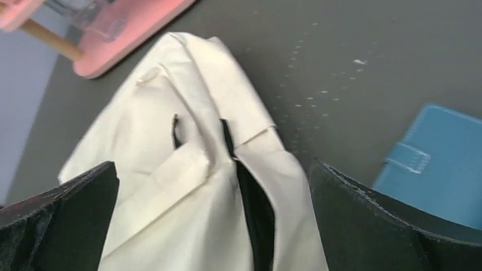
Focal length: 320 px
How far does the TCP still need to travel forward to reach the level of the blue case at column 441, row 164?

Close to 56 millimeters.

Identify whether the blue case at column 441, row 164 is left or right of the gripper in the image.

Right, no doubt.

